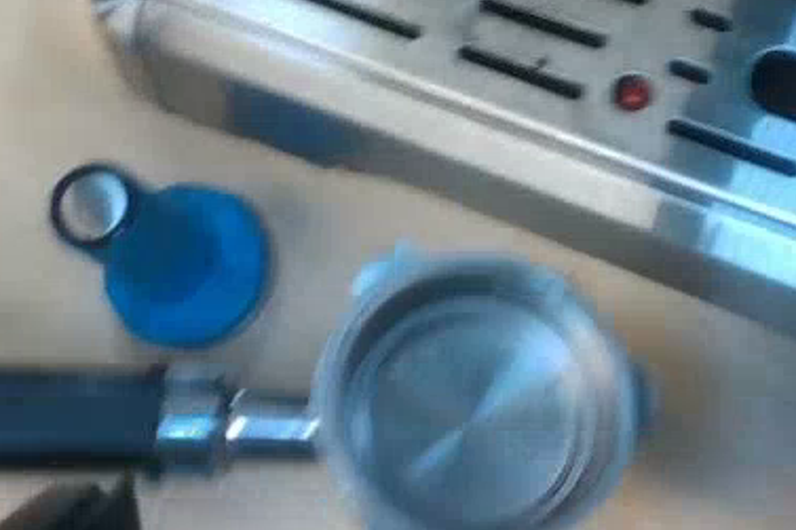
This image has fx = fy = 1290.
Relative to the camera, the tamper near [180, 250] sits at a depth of 363 mm.
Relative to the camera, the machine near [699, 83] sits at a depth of 339 mm.
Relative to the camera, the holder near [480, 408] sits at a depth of 278 mm.
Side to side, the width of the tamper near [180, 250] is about 49 mm.
